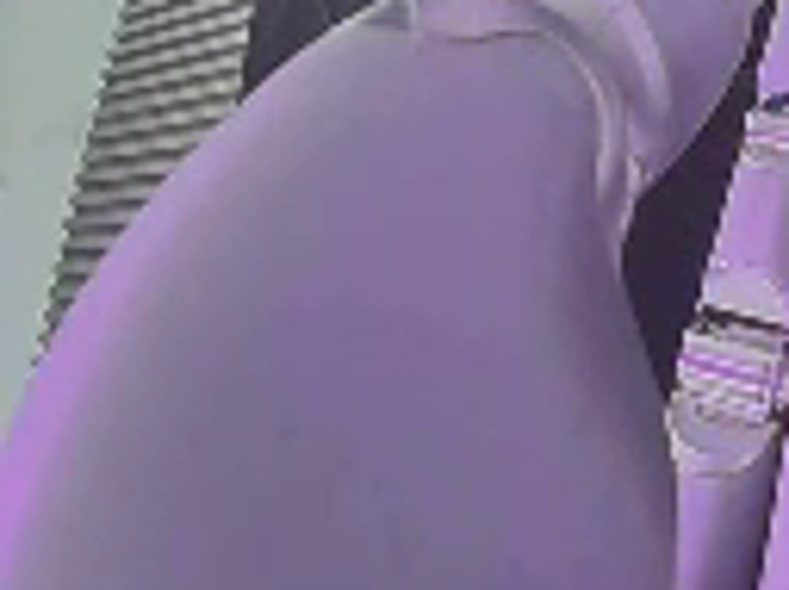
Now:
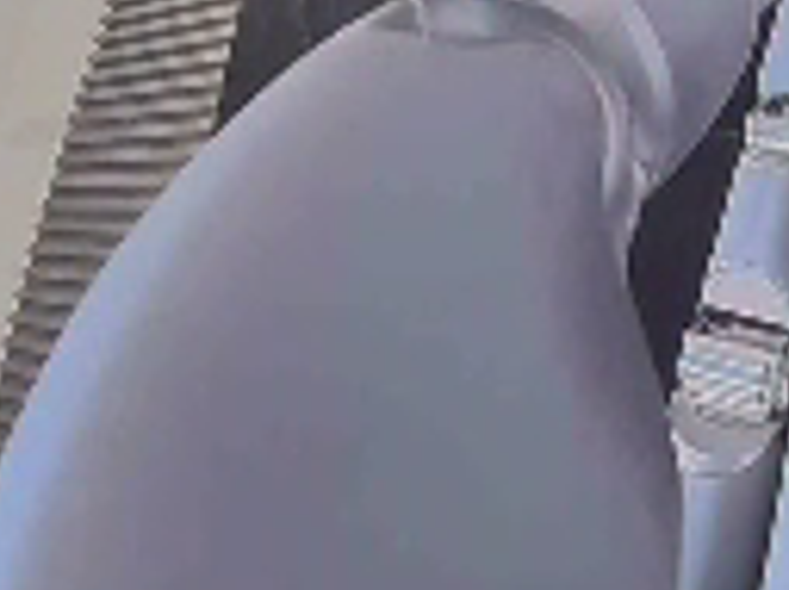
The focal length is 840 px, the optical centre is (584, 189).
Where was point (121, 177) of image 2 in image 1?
[148, 165]
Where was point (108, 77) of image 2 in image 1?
[128, 70]
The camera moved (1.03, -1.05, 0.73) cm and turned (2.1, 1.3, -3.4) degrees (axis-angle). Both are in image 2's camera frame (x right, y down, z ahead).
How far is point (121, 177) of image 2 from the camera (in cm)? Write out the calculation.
Match in image 1: (148, 165)
Lens distortion: too large to triangulate
Depth ≈ 114.4 cm
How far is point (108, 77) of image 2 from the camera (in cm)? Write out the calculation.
Match in image 1: (128, 70)
Lens distortion: too large to triangulate
Depth ≈ 124.7 cm
